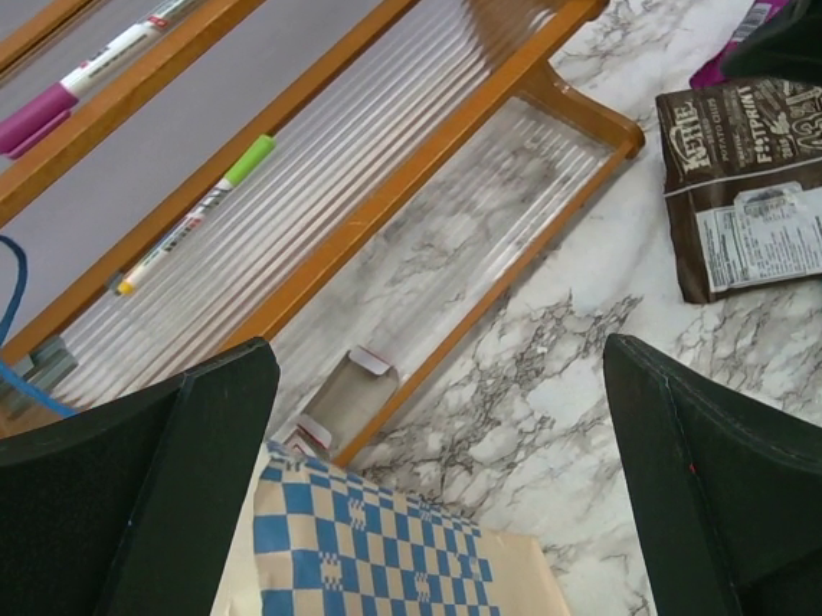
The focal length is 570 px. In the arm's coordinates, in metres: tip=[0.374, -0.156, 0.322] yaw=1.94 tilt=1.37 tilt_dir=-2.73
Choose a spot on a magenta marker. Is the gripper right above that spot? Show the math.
Magenta marker: pixel (39, 118)
Spot straight below the gripper: (541, 493)
Error right in the picture ≈ -0.181 m
Error up in the picture ≈ 0.122 m
Picture right, in the arm's axes = (cos(yaw), sin(yaw)) = (cos(1.94), sin(1.94)) = (-0.361, 0.933)
Picture up, in the arm's axes = (-sin(yaw), cos(yaw)) = (-0.933, -0.361)
Move = error right * picture right + error up * picture up = -0.181 * (-0.361, 0.933) + 0.122 * (-0.933, -0.361) = (-0.048, -0.213) m
New position = tip + move = (0.374, -0.156) + (-0.048, -0.213) = (0.326, -0.369) m
Distance to move = sqrt((-0.048)^2 + (-0.213)^2) = 0.218 m
Lined up (within 0.02 m)? 0.218 >= 0.02, so no
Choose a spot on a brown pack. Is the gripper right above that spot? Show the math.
Brown pack: pixel (795, 177)
Spot straight below the gripper: (541, 493)
Error right in the picture ≈ 0.211 m
Error up in the picture ≈ 0.211 m
Picture right, in the arm's axes = (cos(yaw), sin(yaw)) = (cos(1.94), sin(1.94)) = (-0.361, 0.933)
Picture up, in the arm's axes = (-sin(yaw), cos(yaw)) = (-0.933, -0.361)
Move = error right * picture right + error up * picture up = 0.211 * (-0.361, 0.933) + 0.211 * (-0.933, -0.361) = (-0.273, 0.121) m
New position = tip + move = (0.374, -0.156) + (-0.273, 0.121) = (0.101, -0.035) m
Distance to move = sqrt((-0.273)^2 + 0.121^2) = 0.299 m
Lined up (within 0.02 m)? 0.299 >= 0.02, so no
